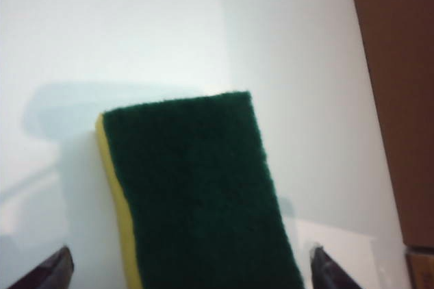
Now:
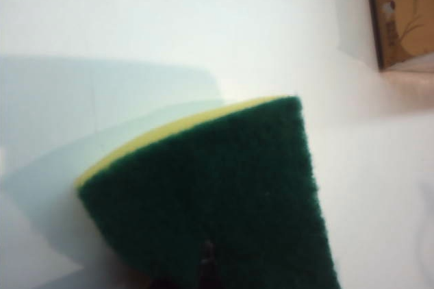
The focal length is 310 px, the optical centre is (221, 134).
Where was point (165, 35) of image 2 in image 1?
out of view
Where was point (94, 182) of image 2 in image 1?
on the gripper
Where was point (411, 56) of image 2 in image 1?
out of view
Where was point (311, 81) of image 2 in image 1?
out of view
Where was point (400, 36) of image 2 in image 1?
out of view
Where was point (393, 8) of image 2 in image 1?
out of view
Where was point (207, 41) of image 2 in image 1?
out of view
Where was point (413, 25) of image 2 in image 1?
out of view
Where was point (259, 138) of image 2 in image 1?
moved
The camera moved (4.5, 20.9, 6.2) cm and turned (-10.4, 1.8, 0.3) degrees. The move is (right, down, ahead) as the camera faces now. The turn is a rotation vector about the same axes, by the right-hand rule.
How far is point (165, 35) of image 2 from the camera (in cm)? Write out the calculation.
Match in image 1: out of view, so can't triangulate
Depth ≈ 11.1 cm
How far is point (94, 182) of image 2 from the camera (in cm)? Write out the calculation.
Match in image 1: it moves with the camera, so can't triangulate
Depth ≈ 8.0 cm
